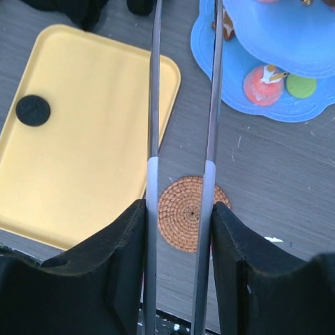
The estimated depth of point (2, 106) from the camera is 18.0 in.
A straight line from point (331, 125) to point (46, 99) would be 16.6 in long.
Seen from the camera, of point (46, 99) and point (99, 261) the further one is point (46, 99).
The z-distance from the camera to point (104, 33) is 18.1 in.
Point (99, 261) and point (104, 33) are 17.8 in apart.
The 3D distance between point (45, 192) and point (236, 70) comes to 13.0 in.
